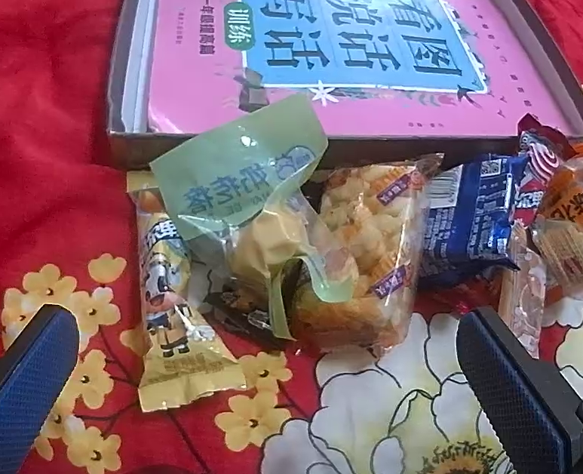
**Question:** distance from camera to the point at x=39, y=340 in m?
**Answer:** 0.090

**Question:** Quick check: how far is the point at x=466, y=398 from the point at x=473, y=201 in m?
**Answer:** 0.094

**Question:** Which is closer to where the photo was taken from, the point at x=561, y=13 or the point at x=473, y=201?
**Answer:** point at x=473, y=201

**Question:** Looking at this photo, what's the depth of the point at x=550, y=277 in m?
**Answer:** 0.204

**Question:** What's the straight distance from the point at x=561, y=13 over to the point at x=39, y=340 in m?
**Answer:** 0.483

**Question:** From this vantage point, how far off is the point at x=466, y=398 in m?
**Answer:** 0.199

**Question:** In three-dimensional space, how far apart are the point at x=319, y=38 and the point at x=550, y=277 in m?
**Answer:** 0.205

